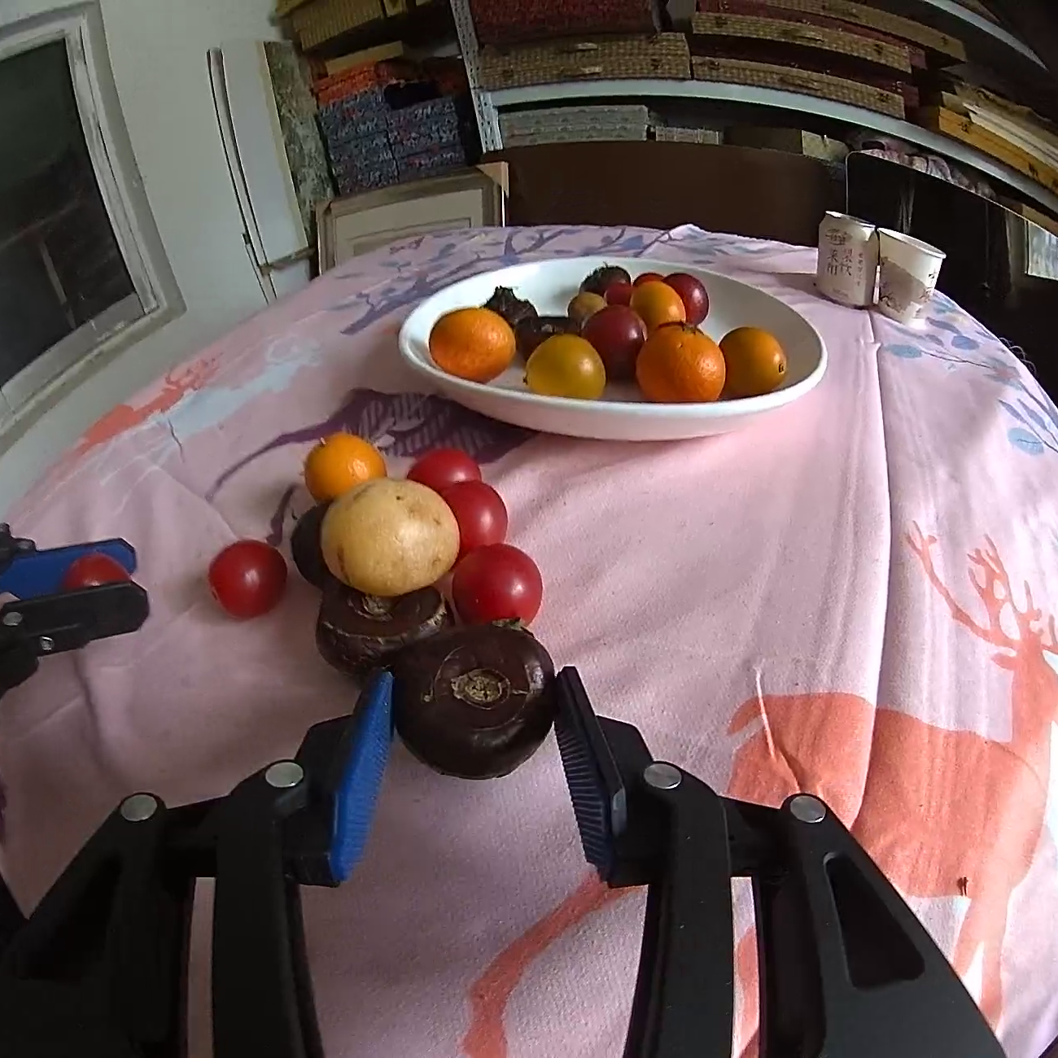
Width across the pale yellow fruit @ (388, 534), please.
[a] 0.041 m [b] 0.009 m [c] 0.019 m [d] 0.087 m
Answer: [a]
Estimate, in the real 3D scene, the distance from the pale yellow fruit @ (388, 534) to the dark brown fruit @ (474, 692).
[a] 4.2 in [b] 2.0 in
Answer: [b]
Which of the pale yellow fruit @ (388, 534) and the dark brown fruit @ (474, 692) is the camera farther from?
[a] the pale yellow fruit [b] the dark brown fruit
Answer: [a]
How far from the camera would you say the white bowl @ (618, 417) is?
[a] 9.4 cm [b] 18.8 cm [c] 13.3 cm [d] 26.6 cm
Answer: [b]
